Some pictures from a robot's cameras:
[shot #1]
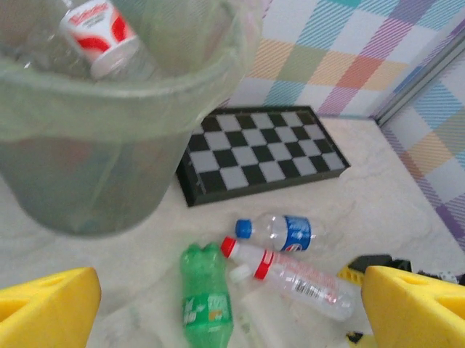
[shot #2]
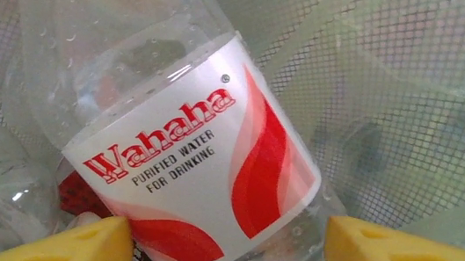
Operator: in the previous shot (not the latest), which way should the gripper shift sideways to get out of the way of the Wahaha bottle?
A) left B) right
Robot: A
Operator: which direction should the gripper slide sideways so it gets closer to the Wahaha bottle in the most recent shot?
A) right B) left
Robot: B
